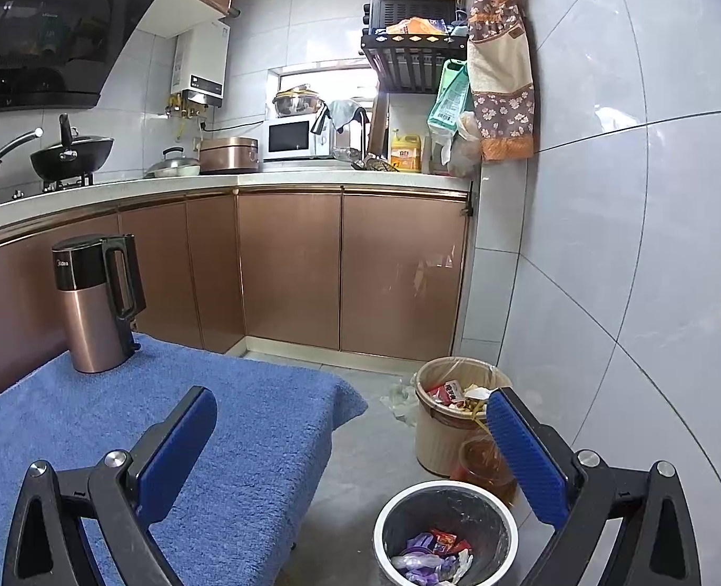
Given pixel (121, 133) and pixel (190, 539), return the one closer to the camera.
Pixel (190, 539)
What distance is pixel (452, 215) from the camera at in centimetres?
About 107.7cm
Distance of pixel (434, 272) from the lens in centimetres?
About 115.7cm
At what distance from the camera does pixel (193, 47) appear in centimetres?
About 115.4cm
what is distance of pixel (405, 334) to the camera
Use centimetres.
About 126.1cm
